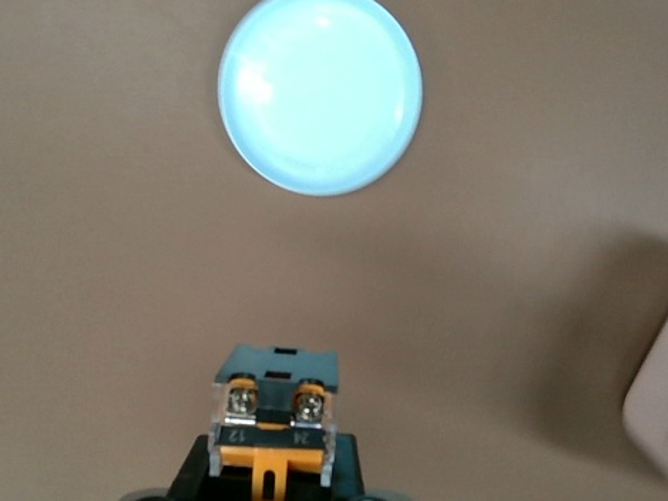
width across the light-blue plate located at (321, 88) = 191 millimetres.
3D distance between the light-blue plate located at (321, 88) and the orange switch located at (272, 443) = 452 millimetres.
